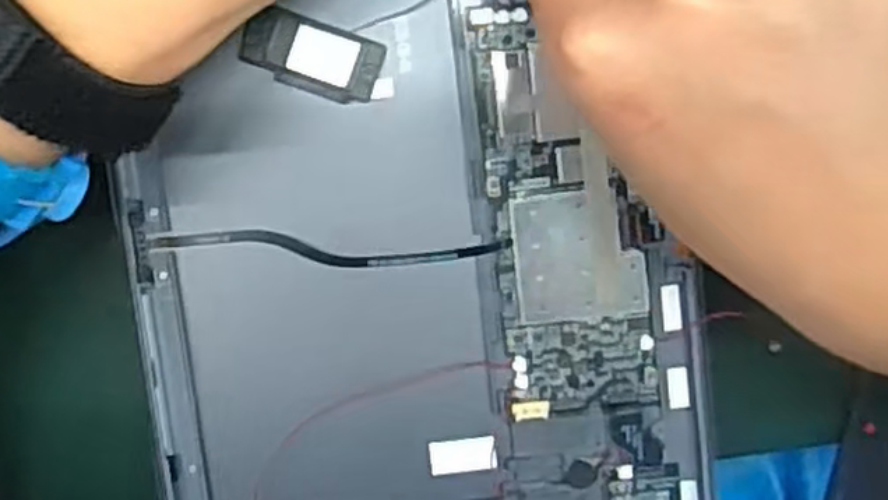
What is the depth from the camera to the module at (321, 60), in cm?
27.7
